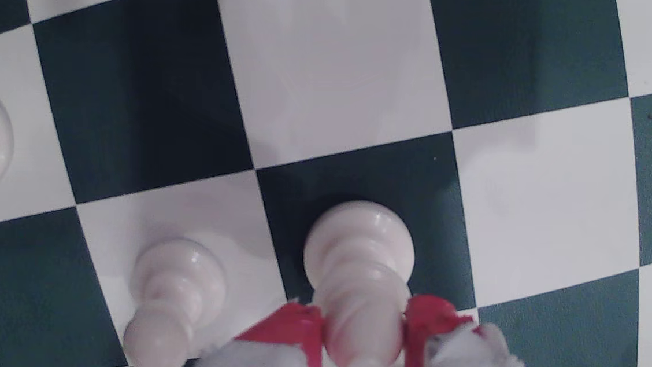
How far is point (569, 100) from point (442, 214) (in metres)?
0.033

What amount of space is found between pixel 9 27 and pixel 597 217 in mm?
124

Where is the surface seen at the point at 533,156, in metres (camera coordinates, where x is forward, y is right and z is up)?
(0.133, 0.040, 0.005)

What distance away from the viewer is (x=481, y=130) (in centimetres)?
13.1

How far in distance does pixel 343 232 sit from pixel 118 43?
5.4cm

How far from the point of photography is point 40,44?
12.5 cm

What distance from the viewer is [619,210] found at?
0.448 ft

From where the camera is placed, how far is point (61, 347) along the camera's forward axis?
14.3 centimetres

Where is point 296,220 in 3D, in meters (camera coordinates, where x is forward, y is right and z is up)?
(0.136, -0.006, -0.007)

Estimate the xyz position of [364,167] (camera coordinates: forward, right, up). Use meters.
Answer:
(0.133, 0.007, 0.003)

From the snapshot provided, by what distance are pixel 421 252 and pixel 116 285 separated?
62 millimetres

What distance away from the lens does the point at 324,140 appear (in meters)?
0.131

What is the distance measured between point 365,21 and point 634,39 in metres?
0.054

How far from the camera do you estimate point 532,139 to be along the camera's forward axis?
13.2cm

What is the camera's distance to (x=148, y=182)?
0.133 m

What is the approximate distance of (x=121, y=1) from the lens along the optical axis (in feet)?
0.404

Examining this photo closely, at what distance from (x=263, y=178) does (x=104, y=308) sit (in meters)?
0.044

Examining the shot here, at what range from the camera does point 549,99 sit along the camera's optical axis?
5.12 inches
